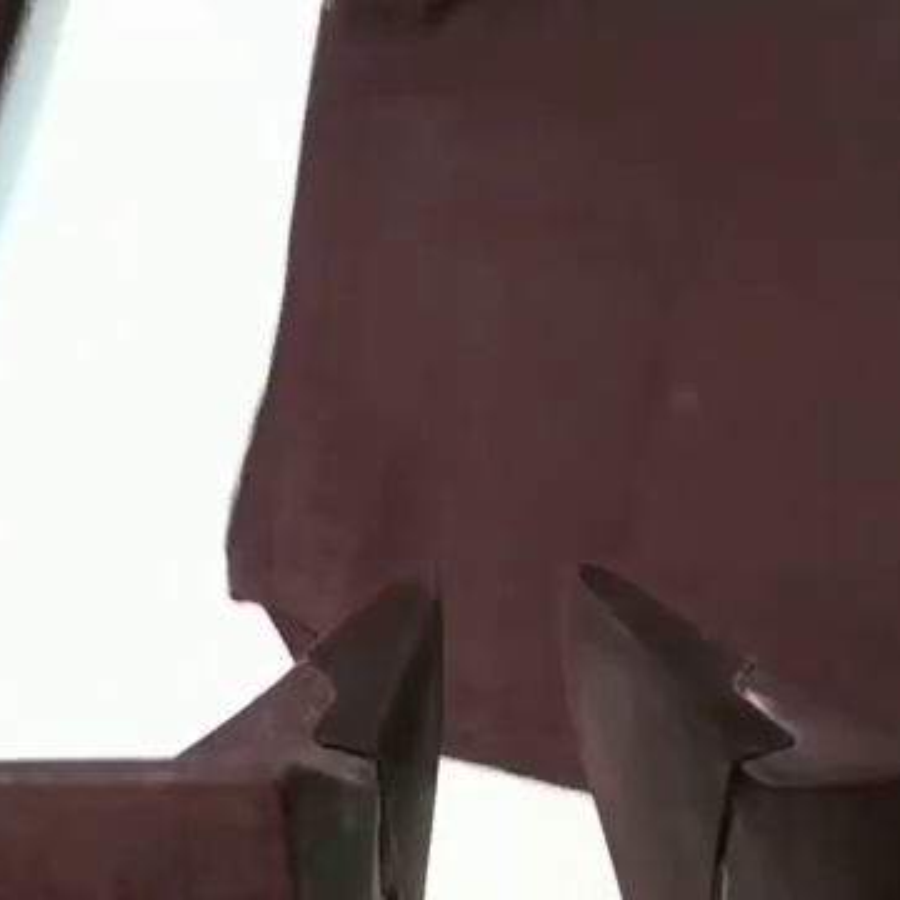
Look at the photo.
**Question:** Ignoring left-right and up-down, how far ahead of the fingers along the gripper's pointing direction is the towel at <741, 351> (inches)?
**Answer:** The towel at <741, 351>: 3.9 in.

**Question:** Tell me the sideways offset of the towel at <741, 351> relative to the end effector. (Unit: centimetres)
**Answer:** Close to 6.7 cm to the right.

